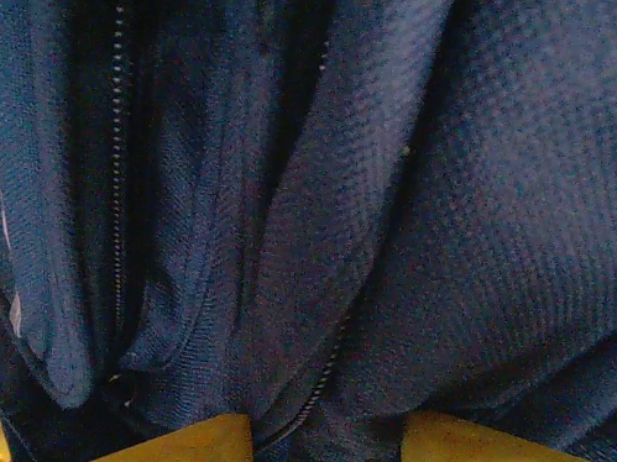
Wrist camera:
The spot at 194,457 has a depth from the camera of 7 cm.
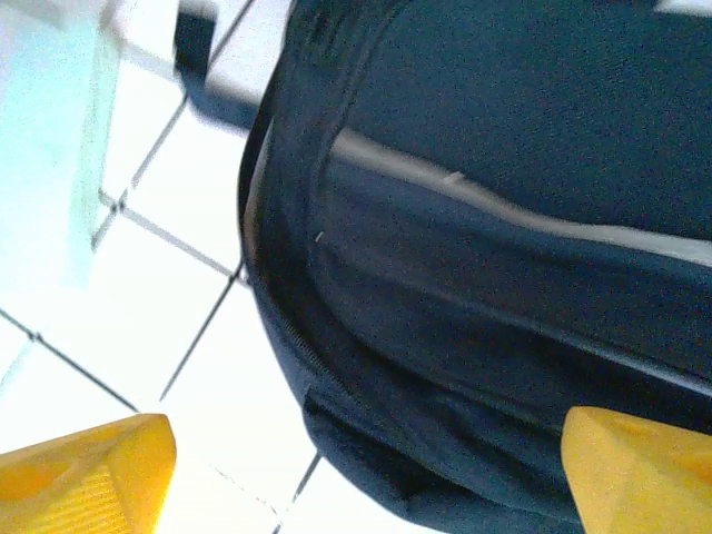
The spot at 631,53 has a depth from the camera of 20 cm.
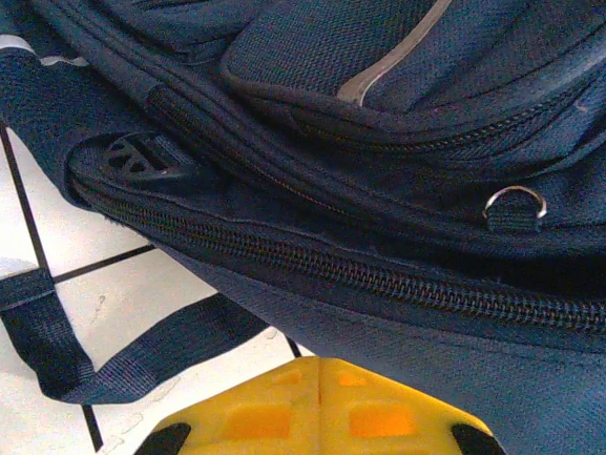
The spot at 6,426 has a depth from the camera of 18 cm.
